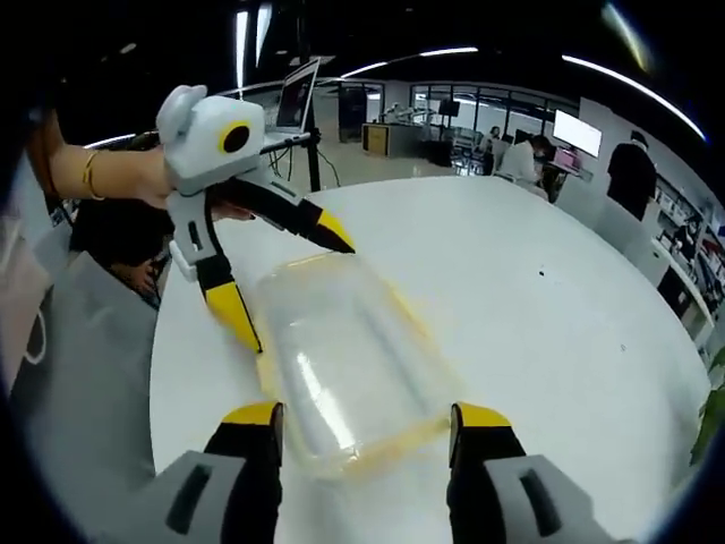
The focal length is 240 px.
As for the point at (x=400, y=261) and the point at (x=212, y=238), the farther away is the point at (x=400, y=261).
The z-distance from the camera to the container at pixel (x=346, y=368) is 0.184 meters.
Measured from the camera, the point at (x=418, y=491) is 0.130 meters away.
